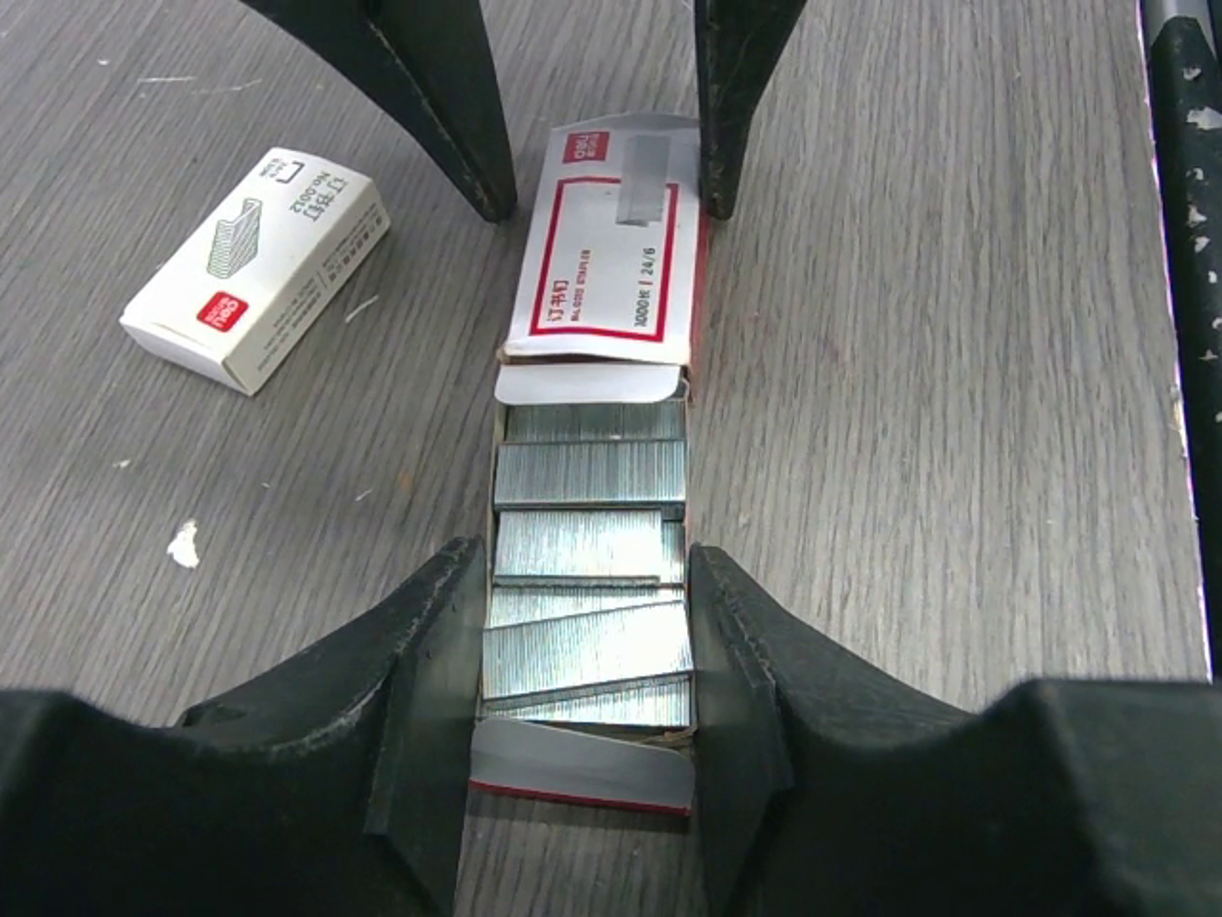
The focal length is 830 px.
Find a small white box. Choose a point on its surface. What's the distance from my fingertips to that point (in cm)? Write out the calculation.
Where the fingertips would meet: at (585, 563), depth ≈ 14.9 cm
Small white box: at (243, 287), depth ≈ 17.5 cm
Ahead = object depth - fingertip depth = 17.5 - 14.9 = 2.6 cm
Right of the fingertips ≈ -7.3 cm
Down from the fingertips ≈ -5.5 cm
Distance = √(ahead² + right² + down²) = √(2.6² + (-7.3)² + (-5.5)²) = 9.5 cm
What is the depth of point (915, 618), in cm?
14.7
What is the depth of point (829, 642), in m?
0.096
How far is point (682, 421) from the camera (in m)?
0.152
